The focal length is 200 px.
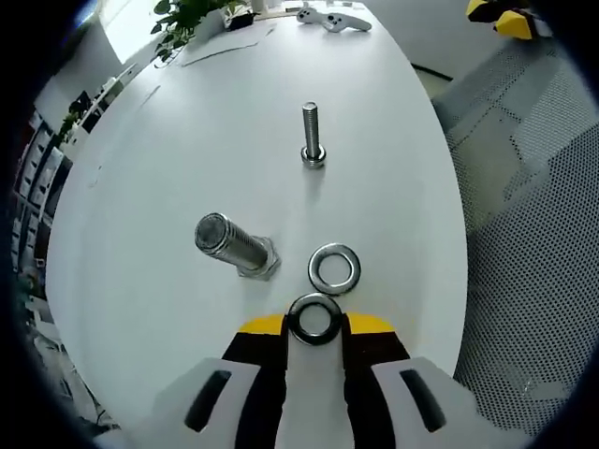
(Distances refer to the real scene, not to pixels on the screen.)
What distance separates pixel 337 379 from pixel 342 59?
401 millimetres

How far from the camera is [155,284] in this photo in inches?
5.38

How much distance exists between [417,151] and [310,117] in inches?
4.65

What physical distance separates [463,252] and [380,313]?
9.1cm

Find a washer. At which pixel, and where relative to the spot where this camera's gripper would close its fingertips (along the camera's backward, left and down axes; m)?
(314, 318), offset (-0.001, -0.004, 0.011)

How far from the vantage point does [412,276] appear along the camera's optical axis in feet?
0.43

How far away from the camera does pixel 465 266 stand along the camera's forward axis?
0.419 ft

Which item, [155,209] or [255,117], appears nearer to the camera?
[155,209]

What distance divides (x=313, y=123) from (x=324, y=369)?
16.7cm

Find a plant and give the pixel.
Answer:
[187, 19]

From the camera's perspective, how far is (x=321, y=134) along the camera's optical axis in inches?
6.85

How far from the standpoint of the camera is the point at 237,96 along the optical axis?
20.9 cm

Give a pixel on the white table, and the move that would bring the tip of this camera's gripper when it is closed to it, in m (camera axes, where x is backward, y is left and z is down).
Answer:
[168, 186], offset (-0.045, 0.151, -0.095)

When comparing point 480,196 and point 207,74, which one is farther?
point 207,74

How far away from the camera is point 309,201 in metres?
0.15

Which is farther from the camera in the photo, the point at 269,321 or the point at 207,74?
the point at 207,74

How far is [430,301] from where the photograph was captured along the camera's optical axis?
123 millimetres

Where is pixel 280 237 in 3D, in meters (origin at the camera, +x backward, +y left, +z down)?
(-0.144, 0.023, 0.007)

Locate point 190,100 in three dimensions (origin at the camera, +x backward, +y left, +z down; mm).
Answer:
(-224, 196, -205)

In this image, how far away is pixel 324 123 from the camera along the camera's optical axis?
0.586 ft
